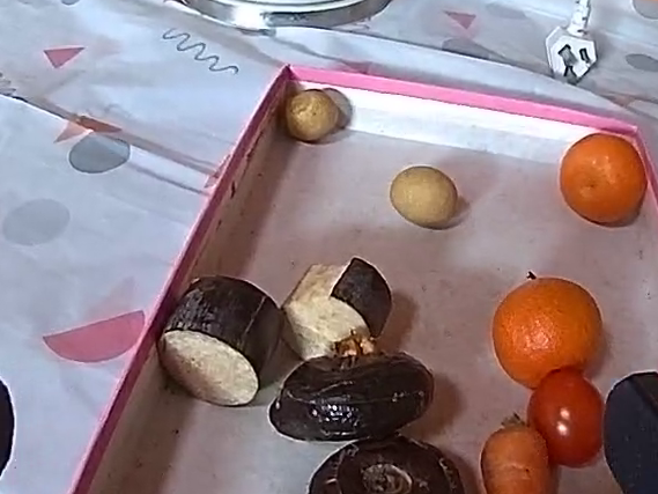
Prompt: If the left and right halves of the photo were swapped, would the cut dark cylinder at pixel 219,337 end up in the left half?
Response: no

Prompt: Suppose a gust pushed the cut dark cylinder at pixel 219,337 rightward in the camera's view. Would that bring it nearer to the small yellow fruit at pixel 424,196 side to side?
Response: yes

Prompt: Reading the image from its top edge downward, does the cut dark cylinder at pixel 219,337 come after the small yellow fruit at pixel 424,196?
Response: yes

